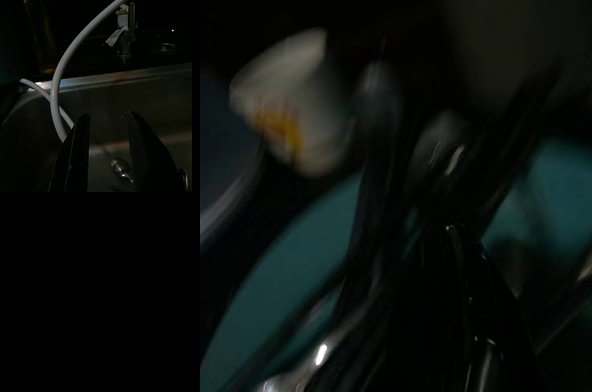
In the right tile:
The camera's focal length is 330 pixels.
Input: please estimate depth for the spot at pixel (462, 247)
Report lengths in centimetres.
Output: 8.1 centimetres
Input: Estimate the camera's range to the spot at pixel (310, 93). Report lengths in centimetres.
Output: 23.3 centimetres
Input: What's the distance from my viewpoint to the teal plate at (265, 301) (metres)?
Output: 0.170 metres
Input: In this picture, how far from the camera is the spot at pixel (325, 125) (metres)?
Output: 0.247 metres
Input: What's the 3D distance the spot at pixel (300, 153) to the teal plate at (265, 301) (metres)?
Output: 0.124 metres
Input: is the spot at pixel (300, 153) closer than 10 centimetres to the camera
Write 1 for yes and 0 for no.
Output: 0
